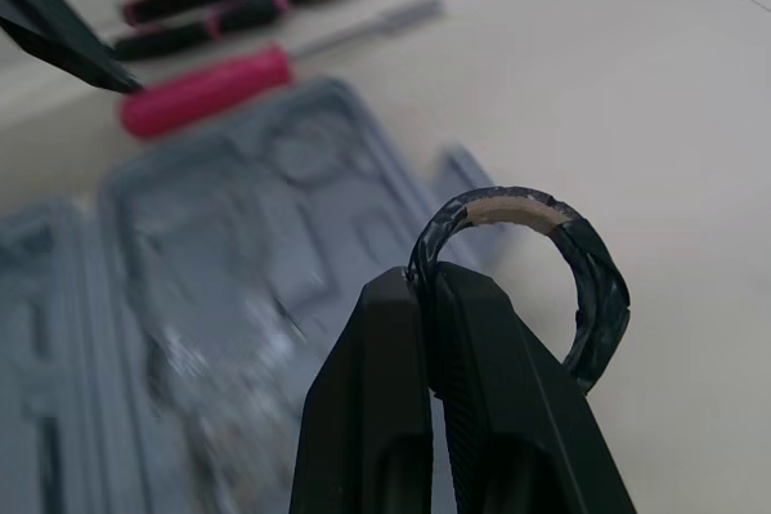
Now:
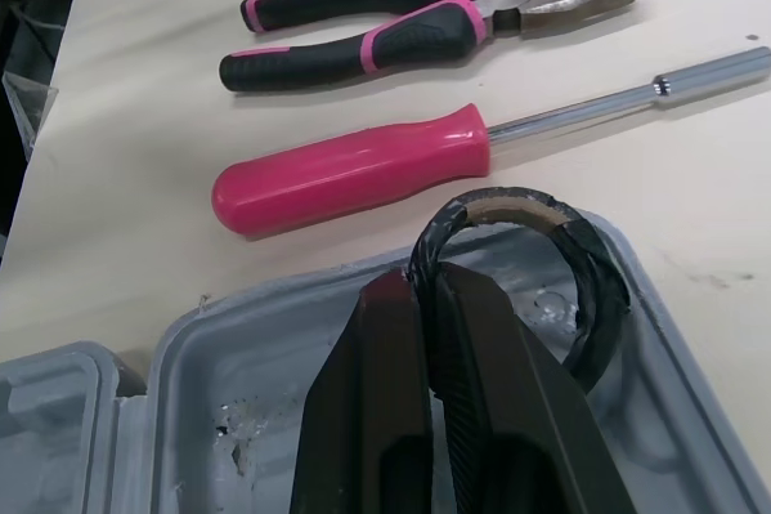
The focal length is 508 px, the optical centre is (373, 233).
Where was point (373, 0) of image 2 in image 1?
out of view
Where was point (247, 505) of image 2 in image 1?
[163, 257]
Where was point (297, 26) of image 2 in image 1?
[163, 17]
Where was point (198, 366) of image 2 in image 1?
[123, 196]
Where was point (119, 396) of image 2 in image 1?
[75, 215]
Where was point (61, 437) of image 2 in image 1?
[35, 265]
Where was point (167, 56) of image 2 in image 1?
hidden
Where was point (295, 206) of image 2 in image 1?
[173, 113]
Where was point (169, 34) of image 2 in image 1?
hidden
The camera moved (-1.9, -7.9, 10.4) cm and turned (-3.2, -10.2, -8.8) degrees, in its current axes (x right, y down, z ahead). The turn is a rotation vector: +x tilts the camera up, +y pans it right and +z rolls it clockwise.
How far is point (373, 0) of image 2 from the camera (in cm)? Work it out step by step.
Same point in image 1: out of view, so can't triangulate
Depth by eye: about 21.2 cm
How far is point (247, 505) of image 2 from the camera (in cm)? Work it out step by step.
Same point in image 1: (163, 257)
Lens distortion: small
Corrected for the turn = (163, 257) rotated by (3.2, 10.2, 8.8) degrees = (263, 204)
Disparity in y = 204 - 505 = -301 px
Pixels from centre = 204 - 233 = -29 px
Depth = (focal length * move down - pixels from centre * move ahead) / disparity = (508 * (-7.9) - (-29) * 10.4) / (-301) = (-4013.2 - (-301.6)) / (-301) = -3711.6 / (-301) = 12.3 cm
